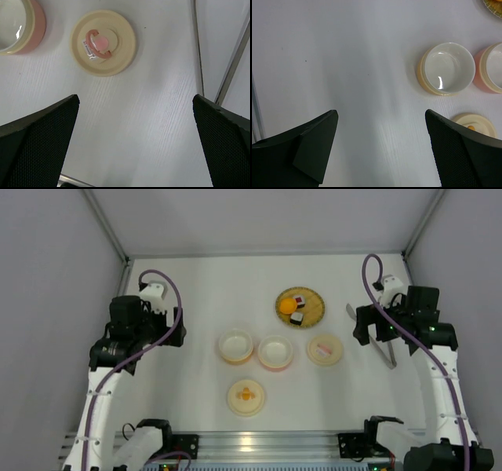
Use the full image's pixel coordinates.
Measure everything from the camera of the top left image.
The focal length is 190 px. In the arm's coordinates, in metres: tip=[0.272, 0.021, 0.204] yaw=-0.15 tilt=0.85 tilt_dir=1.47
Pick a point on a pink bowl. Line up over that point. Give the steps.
Pink bowl: at (8, 17)
Going straight down, the gripper lands at: (141, 81)
Offset right in the picture ≈ -0.242 m
Offset up in the picture ≈ 0.112 m
Picture right, in the arm's axes = (cos(yaw), sin(yaw)) = (cos(-0.15), sin(-0.15)) = (0.989, -0.149)
Picture up, in the arm's axes = (-sin(yaw), cos(yaw)) = (0.149, 0.989)
Move = offset right × picture right + offset up × picture up = -0.242 × (0.989, -0.149) + 0.112 × (0.149, 0.989) = (-0.223, 0.147) m
Target = tip + move = (0.272, 0.021) + (-0.223, 0.147) = (0.049, 0.168) m
Length of the move = √((-0.223)² + 0.147²) = 0.267 m
Lined up already (within 0.02 m)? 0.267 ≥ 0.02, so no
